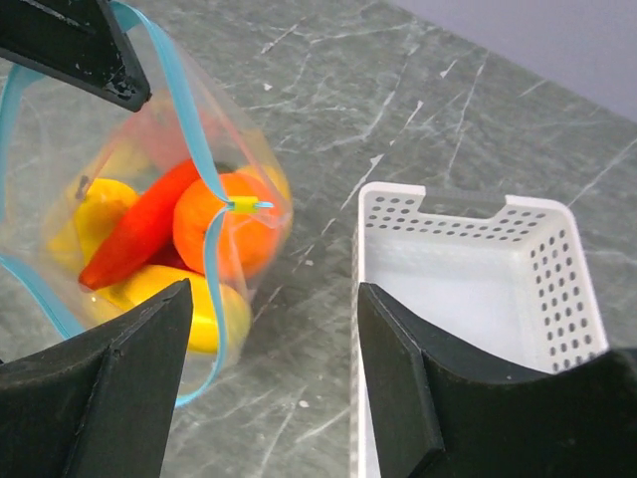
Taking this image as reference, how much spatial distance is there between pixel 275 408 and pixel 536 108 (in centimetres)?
52.7

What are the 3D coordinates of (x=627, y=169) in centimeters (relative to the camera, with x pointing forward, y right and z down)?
(57.9, 40.0, -9.0)

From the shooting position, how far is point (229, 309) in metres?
0.238

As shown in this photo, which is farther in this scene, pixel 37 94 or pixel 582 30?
pixel 582 30

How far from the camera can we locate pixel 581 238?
1.711ft

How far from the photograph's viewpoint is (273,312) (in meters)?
0.434

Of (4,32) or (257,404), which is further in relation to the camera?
(257,404)

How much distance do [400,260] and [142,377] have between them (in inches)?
15.72

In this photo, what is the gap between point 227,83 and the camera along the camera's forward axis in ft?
1.861

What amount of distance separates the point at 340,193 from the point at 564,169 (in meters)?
0.296

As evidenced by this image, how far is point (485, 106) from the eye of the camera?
0.602 metres

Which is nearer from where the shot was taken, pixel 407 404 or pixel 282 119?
pixel 407 404

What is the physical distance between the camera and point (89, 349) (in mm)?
84

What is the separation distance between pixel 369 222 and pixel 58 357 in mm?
396

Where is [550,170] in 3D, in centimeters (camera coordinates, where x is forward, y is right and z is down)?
(56.4, 29.5, -8.7)

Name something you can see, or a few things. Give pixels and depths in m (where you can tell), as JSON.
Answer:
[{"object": "zipper", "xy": [201, 163]}, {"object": "food", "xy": [194, 219], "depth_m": 0.276}]

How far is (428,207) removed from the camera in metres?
0.438

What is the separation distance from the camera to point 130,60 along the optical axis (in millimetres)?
187
